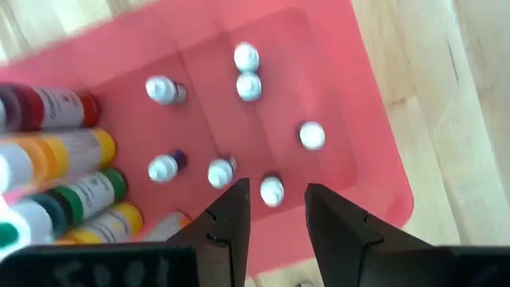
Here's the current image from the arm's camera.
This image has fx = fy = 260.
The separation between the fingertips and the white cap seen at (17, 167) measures 5.8 inches.
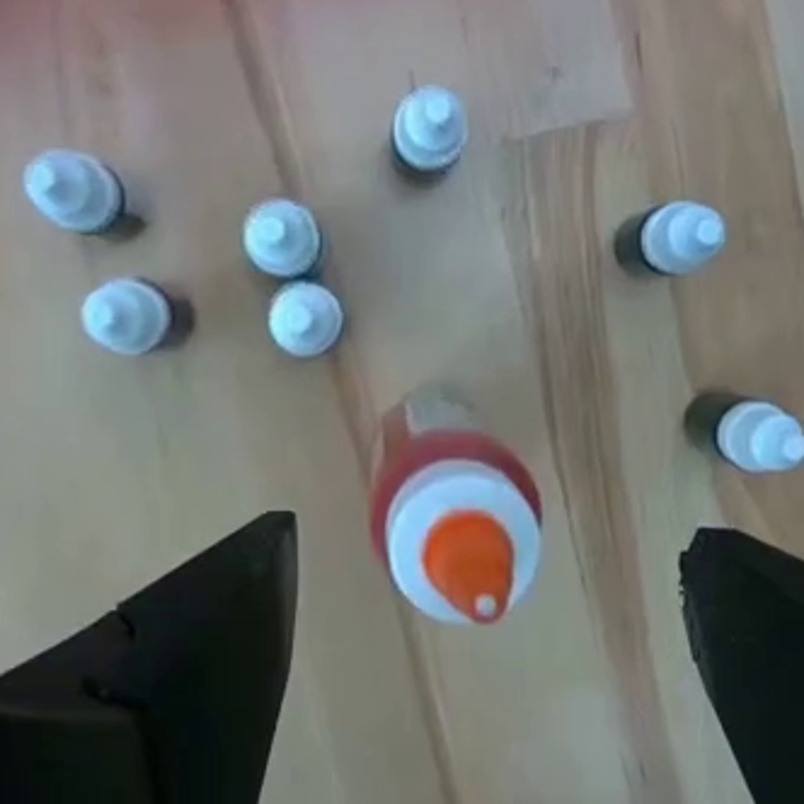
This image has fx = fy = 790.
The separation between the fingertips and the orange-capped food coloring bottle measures 1.0 inches.
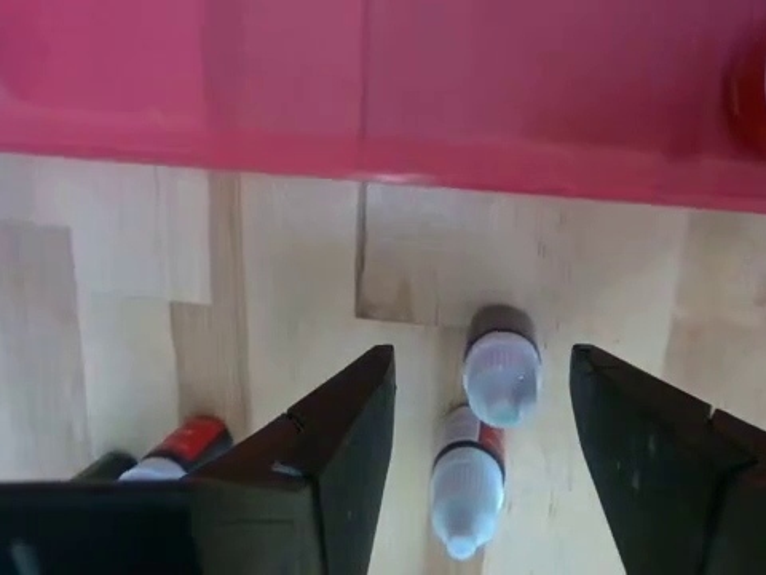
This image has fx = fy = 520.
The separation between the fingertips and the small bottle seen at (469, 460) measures 1.1 inches.
